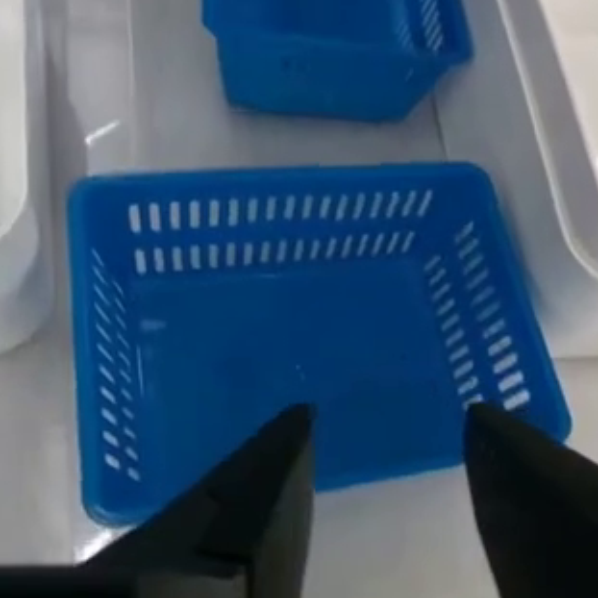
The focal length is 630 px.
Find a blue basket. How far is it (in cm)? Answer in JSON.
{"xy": [283, 287], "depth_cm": 26.4}
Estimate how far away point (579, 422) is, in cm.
27.0
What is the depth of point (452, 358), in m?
0.262
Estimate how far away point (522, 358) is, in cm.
22.1
